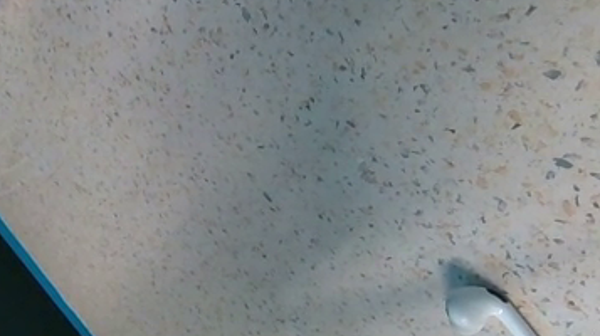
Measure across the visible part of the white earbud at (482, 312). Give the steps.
Real span ≈ 2.8 cm
Edges: (446, 303), (529, 324)
Apparent span = √((529 - 446)² + (324 - 303)²) = 86 px
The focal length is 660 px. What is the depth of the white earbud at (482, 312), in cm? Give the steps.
Depth = focal length · real span / apparent span = 660 · 2.8 / 86 = 21.5 cm
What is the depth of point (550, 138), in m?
0.179
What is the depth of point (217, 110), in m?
0.279
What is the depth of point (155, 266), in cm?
41.9
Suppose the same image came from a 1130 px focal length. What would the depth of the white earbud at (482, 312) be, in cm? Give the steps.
Depth = focal length · real span / apparent span = 1130 · 2.8 / 86 = 36.8 cm
